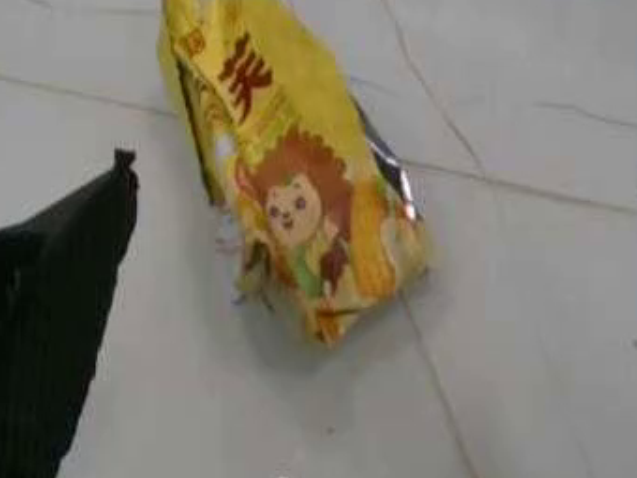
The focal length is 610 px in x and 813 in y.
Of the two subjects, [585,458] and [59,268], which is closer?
[59,268]

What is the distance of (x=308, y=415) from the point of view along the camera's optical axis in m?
0.150

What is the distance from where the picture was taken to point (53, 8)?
0.231 metres

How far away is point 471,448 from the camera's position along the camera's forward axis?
5.76 inches

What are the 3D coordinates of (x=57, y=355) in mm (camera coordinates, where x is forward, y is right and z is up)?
(89, -38, -12)

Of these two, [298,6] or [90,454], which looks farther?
[298,6]

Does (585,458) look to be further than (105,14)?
No

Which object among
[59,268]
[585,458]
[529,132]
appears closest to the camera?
[59,268]

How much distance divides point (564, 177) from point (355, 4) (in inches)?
3.70

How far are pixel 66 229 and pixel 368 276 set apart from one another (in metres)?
0.078

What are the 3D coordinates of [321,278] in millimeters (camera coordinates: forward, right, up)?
(151, 1, -7)

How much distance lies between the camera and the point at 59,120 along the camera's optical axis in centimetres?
20.0

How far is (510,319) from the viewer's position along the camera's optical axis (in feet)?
0.537

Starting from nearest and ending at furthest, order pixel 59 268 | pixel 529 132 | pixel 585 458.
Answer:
pixel 59 268
pixel 585 458
pixel 529 132

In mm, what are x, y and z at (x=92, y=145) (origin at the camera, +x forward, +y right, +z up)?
(195, -72, 23)

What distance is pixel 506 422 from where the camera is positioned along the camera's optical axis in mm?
150

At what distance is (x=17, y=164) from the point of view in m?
0.190

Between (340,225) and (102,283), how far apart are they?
0.064 meters

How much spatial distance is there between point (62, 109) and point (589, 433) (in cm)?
17.3

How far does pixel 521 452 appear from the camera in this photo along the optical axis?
146 millimetres

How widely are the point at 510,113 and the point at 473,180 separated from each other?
0.096ft

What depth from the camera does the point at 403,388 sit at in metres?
0.154

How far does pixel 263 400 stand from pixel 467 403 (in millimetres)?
50
